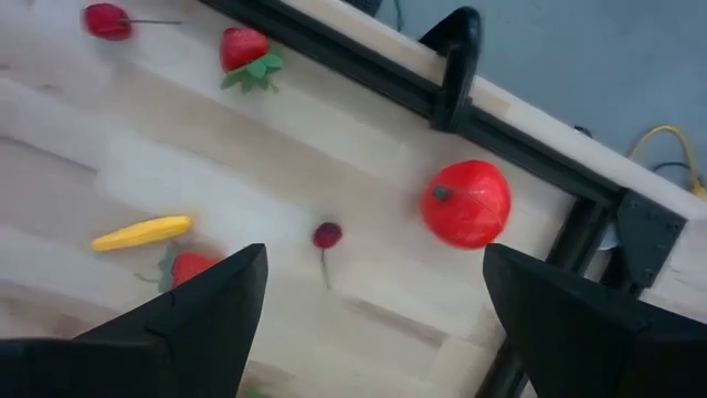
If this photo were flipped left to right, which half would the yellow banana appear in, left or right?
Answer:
right
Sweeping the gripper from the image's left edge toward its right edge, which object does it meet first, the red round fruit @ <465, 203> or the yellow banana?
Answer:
the yellow banana
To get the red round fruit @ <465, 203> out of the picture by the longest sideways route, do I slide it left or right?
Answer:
left
